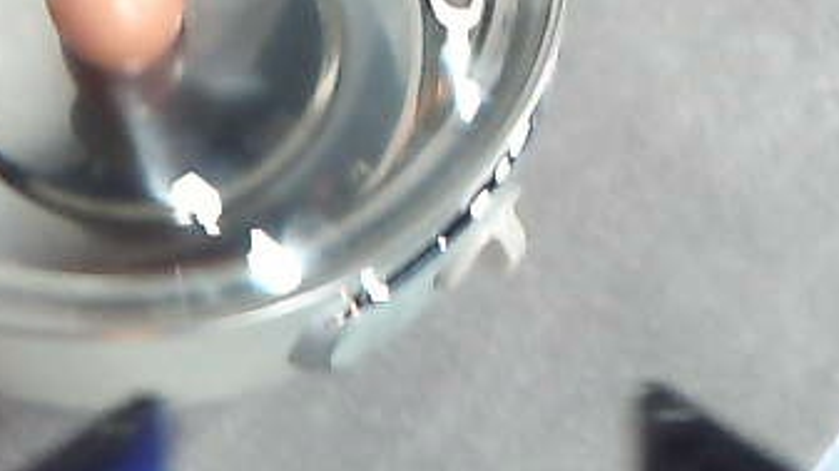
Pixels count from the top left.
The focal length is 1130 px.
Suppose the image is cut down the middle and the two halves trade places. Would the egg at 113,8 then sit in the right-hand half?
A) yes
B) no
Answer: A
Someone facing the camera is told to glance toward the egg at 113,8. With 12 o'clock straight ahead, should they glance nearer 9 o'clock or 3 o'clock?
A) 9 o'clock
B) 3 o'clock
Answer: B
